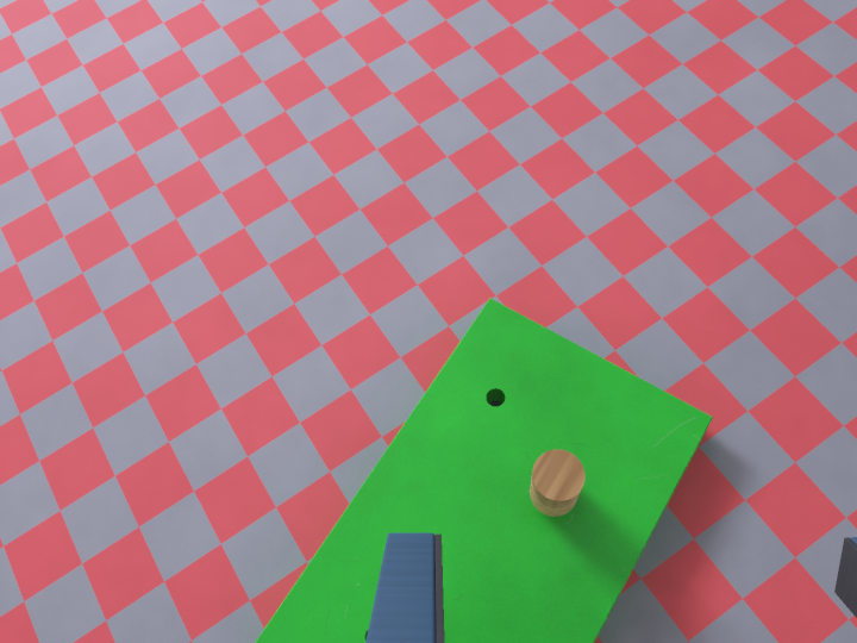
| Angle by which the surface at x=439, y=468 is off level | 0° |
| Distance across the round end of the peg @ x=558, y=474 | 19 mm |
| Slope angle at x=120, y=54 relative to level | 0° |
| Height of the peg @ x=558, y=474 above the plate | 31 mm |
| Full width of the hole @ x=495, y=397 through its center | 8 mm |
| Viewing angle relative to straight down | 25° |
